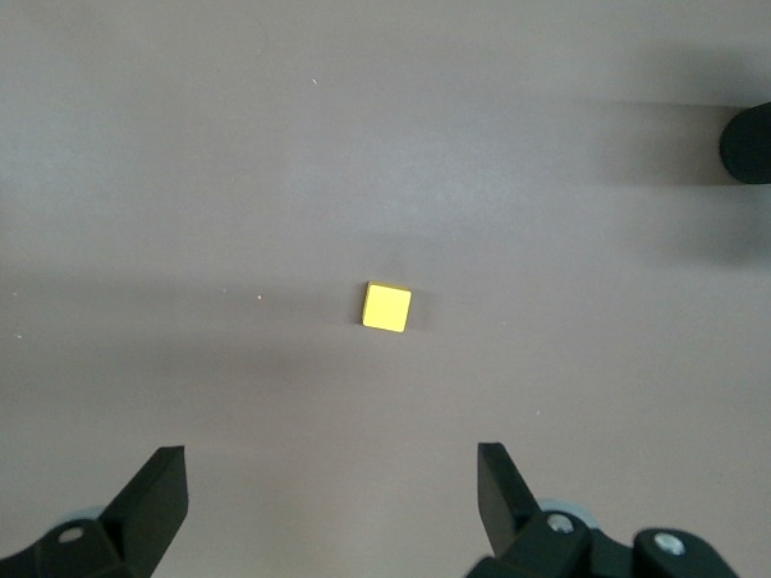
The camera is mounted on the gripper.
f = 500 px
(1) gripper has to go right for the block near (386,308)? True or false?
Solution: true
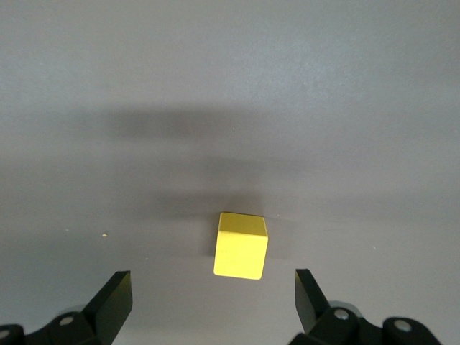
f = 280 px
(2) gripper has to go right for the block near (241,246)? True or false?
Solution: true
